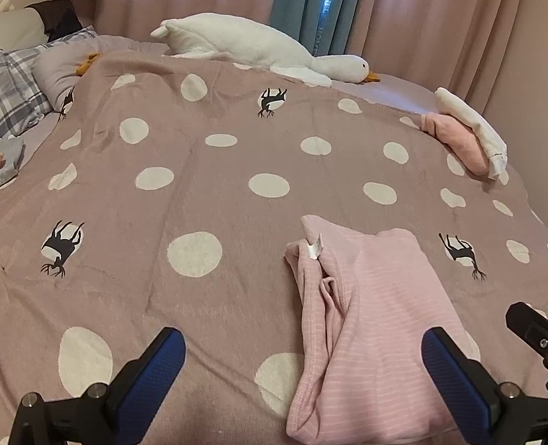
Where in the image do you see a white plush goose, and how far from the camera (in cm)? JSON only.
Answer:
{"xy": [259, 46], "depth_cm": 72.8}

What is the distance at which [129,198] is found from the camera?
1.308ft

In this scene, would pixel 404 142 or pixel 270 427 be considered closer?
pixel 270 427

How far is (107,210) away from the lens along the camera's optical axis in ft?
1.22

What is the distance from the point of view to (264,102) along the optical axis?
2.171 feet

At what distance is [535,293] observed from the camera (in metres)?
0.34

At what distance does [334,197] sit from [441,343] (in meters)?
0.40

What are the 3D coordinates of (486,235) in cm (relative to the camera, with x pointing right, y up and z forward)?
(42.2, -1.7, 45.2)

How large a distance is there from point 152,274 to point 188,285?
0.04 m

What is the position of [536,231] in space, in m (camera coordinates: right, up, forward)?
(0.684, -0.002, 0.508)

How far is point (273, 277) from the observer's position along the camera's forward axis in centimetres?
31.3

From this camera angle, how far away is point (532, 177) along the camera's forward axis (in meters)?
0.98

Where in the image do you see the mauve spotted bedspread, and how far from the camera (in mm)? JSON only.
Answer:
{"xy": [212, 205], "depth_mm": 408}

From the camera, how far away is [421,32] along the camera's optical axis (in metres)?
1.09

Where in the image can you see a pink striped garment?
[370, 340]

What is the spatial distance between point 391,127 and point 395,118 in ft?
0.26

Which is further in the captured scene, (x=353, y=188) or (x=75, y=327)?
(x=353, y=188)

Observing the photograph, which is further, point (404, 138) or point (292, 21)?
point (292, 21)

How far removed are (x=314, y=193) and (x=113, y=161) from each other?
38.2cm

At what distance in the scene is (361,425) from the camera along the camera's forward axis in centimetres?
16.0
